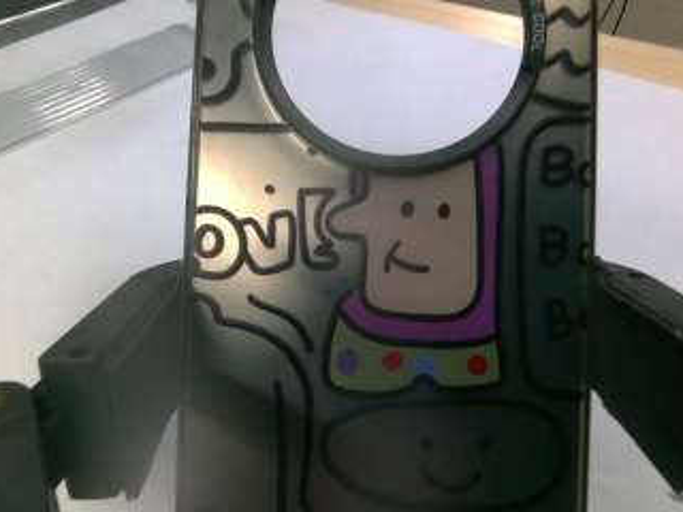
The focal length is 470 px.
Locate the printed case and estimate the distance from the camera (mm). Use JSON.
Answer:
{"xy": [400, 265], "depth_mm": 75}

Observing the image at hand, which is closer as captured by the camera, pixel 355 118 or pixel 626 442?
pixel 626 442

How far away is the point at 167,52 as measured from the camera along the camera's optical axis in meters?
0.40

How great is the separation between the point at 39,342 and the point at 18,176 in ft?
0.48

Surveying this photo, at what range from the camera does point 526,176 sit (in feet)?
0.25

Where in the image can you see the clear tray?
[24,101]

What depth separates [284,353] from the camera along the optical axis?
0.248ft

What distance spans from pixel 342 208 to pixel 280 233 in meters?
0.01

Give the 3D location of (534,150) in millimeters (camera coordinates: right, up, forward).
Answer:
(31, 17, 75)

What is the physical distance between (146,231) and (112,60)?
23.7 centimetres

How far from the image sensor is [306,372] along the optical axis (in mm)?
76

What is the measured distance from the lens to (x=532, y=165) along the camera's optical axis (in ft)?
0.25

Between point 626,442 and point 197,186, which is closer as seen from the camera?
point 197,186

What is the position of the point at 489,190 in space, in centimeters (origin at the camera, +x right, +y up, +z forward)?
(2.4, 1.0, 7.5)

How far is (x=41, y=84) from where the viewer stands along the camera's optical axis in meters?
0.38

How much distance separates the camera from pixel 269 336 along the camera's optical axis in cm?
7.6

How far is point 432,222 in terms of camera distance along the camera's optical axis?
0.244ft

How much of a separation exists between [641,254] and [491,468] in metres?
0.17

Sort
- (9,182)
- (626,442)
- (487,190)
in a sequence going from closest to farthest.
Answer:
(487,190)
(626,442)
(9,182)
